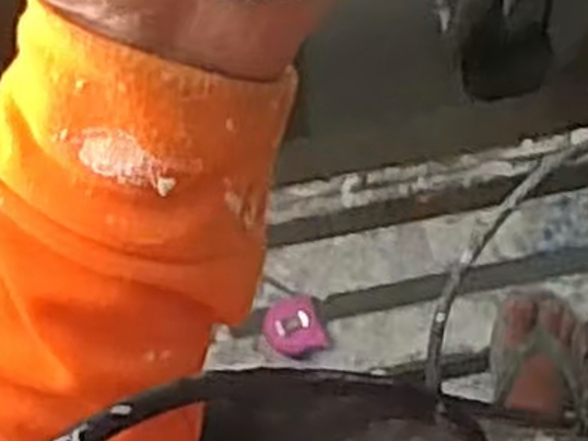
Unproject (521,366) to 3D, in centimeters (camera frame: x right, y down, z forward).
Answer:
(26.0, 16.7, 131.1)

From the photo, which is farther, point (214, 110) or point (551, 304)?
point (551, 304)

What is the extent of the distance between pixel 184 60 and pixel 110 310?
2.73 inches

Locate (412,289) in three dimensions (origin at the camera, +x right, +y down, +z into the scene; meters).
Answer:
(0.140, 0.082, 1.359)

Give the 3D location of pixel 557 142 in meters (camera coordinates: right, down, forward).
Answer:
(0.306, -0.090, 1.355)

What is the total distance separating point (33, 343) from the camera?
312 millimetres

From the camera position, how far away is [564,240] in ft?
4.446

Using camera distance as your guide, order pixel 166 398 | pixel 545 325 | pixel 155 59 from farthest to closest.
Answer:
1. pixel 545 325
2. pixel 155 59
3. pixel 166 398

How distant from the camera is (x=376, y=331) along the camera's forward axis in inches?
53.92

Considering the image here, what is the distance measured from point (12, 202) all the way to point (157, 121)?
46 mm

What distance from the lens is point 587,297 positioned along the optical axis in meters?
1.353

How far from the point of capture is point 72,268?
0.987ft

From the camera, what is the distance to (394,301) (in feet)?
4.485

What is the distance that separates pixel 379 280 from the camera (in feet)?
4.482

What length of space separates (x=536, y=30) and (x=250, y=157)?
194.0 centimetres

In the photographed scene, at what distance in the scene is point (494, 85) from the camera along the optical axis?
7.284 feet

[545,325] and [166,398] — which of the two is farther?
[545,325]

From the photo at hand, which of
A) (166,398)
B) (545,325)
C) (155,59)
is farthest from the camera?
(545,325)

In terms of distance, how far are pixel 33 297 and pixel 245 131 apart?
71 millimetres

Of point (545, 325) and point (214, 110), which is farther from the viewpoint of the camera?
point (545, 325)

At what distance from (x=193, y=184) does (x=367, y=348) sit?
1.092 m

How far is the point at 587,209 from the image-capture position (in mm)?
1363
